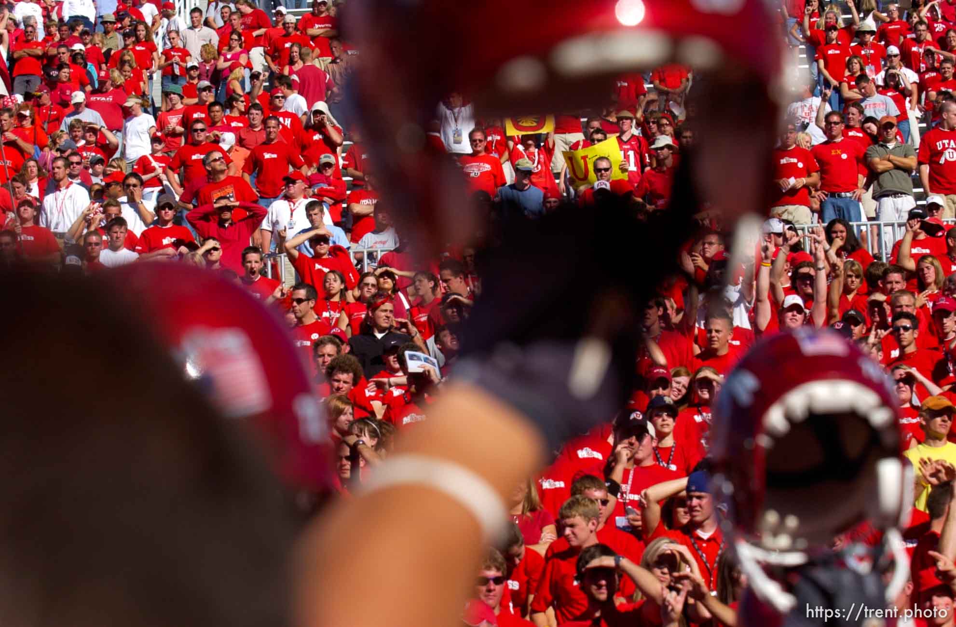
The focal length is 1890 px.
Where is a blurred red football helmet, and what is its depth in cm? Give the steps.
Location: (808, 454)
Edge pixels: (783, 611), (813, 332)
Apparent size = √((813 − 783)² + (611 − 332)²) = 281 px
Actual size ≈ 29.8 cm
Distance = focal length × actual size / apparent size = 1890 × 29.8 / 281 = 200.4 cm
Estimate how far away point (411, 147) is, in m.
1.675
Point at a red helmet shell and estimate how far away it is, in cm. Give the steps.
Location: (238, 362)
Edge pixels: (152, 263), (330, 484)
Apparent size = √((330 − 152)² + (484 − 263)²) = 284 px
Actual size ≈ 25.1 cm
Distance = focal length × actual size / apparent size = 1890 × 25.1 / 284 = 167.0 cm
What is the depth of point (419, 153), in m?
1.676
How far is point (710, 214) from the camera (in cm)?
168.3
